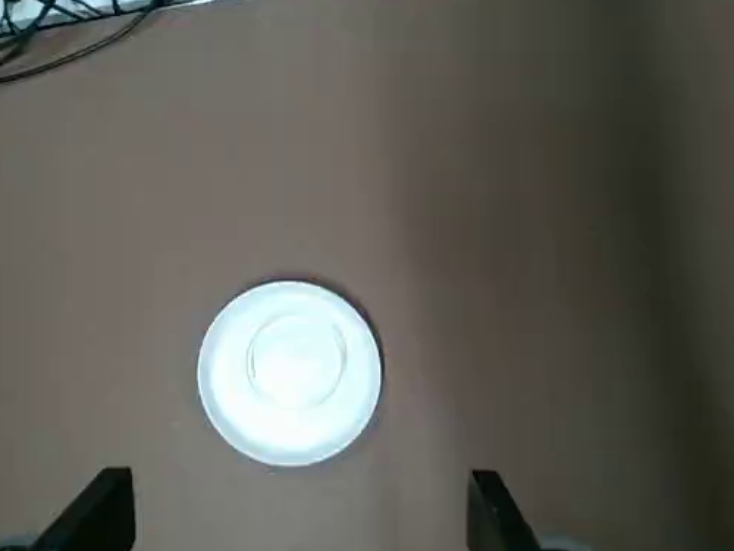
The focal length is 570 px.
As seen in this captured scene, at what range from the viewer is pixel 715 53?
1.944ft

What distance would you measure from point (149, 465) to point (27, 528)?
15.1 centimetres

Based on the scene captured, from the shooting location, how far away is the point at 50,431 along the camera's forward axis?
578 millimetres

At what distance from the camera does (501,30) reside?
59.2cm

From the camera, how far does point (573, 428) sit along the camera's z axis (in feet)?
1.909

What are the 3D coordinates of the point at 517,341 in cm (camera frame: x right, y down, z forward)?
(15.2, 6.7, 58.4)

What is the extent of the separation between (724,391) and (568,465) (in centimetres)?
17.1

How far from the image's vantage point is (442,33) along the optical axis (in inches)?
23.30

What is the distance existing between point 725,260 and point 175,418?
58.2 centimetres

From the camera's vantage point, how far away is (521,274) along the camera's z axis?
0.586m

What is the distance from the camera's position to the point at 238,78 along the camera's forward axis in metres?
0.589

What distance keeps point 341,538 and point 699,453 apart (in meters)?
0.371

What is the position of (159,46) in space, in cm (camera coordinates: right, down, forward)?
(-21.7, -24.0, 58.9)

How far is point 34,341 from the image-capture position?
58.1 cm

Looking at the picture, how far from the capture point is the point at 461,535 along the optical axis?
1.898 ft

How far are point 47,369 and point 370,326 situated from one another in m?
0.345

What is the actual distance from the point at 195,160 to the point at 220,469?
322 millimetres

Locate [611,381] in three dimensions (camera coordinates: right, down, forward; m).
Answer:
(0.246, 0.107, 0.583)
